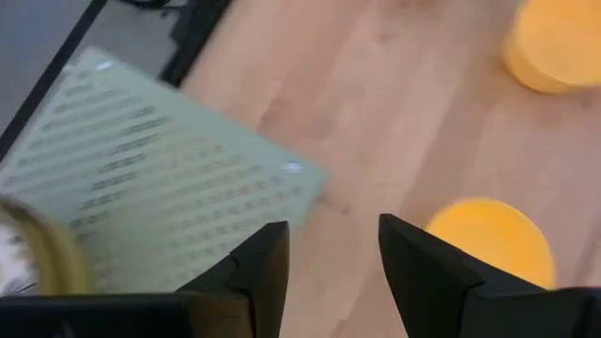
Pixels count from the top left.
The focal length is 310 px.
Q1. How far is the spot at column 241, row 129 from me, looking through this camera, in inches? Number only.
A1. 8.7

Q2. Report the depth value at the spot at column 45, row 112. Measure in inches. Number only.
A2. 9.2

Q3. Say whether the spot at column 531, row 110 is located less than 20 inches from the camera that shot this. True or false?
A3. True.

Q4. Estimate depth: the spot at column 160, row 218. Measure in inches. Number only.
A4. 8.4

Q5. What's the difference between how far the spot at column 369, row 103 is and how far the spot at column 230, row 171 is from the camera, in inches? Number only.
A5. 5.6

Q6. What's the range from the camera to the spot at column 168, row 283, in inches? Number only.
A6. 8.0

